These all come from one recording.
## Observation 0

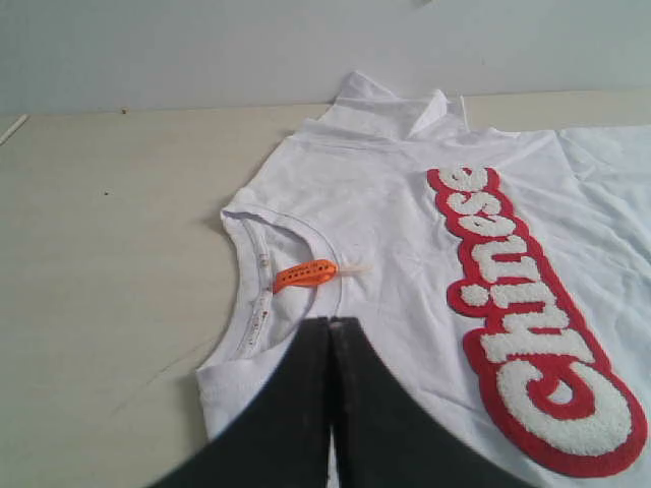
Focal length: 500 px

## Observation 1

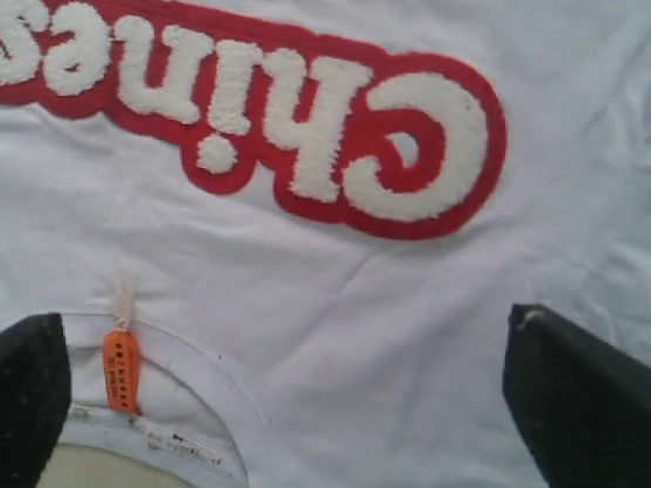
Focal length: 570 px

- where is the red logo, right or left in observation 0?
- Right.
